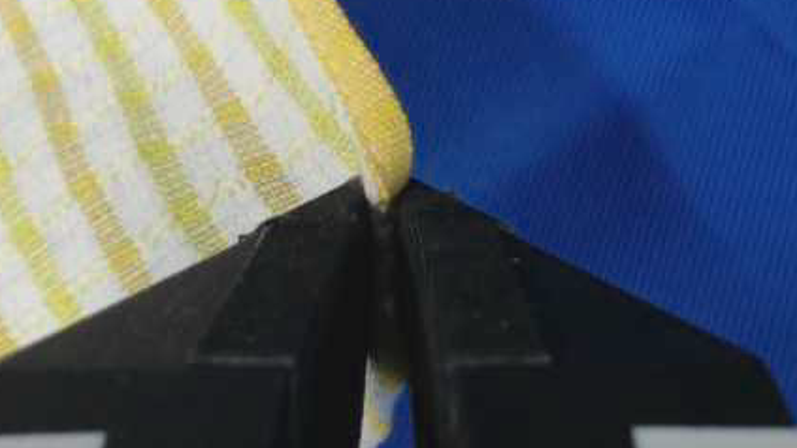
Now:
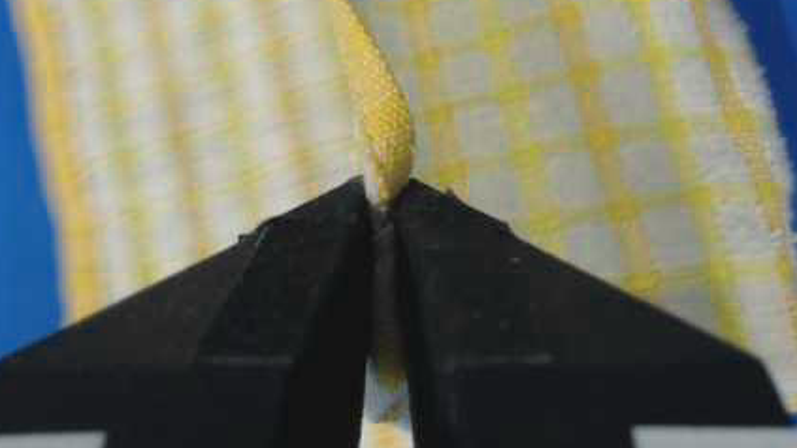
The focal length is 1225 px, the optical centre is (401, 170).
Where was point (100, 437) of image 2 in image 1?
on the gripper
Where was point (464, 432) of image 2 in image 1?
on the gripper
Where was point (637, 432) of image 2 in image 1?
on the gripper
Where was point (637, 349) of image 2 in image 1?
on the gripper
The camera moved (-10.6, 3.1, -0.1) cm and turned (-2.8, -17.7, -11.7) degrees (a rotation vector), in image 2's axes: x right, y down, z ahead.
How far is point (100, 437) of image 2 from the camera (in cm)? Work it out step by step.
In image 1: it moves with the camera, so can't triangulate
Estimated depth ≈ 7.9 cm
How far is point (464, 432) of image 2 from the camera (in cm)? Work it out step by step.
In image 1: it moves with the camera, so can't triangulate
Estimated depth ≈ 8.3 cm
